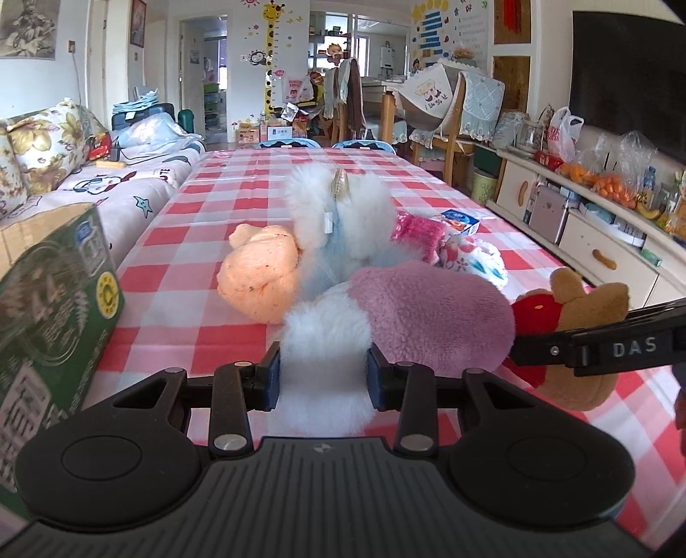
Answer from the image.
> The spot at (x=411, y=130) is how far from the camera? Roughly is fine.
7 ft
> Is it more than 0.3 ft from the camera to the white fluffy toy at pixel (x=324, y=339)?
yes
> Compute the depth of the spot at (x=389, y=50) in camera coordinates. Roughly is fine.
14 ft
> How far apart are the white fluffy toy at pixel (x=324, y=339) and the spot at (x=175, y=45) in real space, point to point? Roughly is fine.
15 ft
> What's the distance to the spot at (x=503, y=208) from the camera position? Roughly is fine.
5 ft
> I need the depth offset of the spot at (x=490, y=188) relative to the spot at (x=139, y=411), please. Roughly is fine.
5 ft
